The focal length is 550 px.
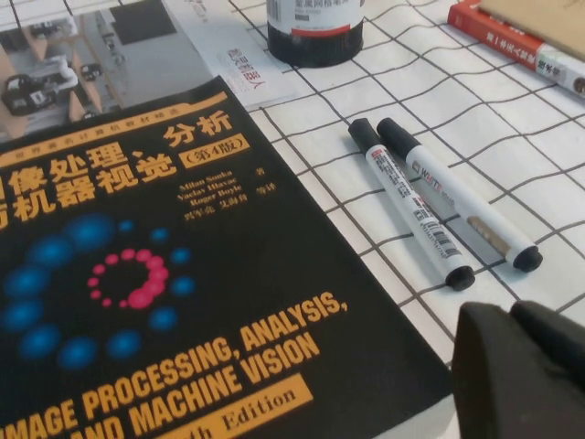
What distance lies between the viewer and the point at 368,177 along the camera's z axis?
361 millimetres

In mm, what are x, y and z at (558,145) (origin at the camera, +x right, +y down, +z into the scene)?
(176, -53, 374)

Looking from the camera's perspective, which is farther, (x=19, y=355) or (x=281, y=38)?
(x=281, y=38)

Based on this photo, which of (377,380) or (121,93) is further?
(121,93)

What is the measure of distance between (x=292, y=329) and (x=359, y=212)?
0.116m

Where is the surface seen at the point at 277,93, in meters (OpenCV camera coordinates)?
(-0.013, -0.104, 0.440)

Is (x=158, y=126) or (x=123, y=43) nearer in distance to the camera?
(x=158, y=126)

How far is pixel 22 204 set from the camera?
0.310 meters

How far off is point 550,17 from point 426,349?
13.40 inches

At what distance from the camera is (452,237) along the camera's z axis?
1.056ft

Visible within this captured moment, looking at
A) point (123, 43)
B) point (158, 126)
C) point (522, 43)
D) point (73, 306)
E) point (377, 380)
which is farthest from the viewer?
point (123, 43)

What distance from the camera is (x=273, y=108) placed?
42.6cm

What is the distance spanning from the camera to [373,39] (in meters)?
0.493

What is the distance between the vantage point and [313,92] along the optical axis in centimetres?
43.8

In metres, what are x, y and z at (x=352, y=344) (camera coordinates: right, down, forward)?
(0.025, 0.051, 0.237)

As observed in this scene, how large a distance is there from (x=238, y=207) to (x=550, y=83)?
0.276 m

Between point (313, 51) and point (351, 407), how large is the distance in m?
0.322

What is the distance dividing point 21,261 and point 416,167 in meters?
0.234

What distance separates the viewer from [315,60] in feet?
1.519

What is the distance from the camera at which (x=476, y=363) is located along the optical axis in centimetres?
10.0

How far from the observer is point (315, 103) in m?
0.428

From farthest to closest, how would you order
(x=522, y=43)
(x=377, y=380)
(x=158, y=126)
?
(x=522, y=43)
(x=158, y=126)
(x=377, y=380)

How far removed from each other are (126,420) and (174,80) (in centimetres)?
31.3
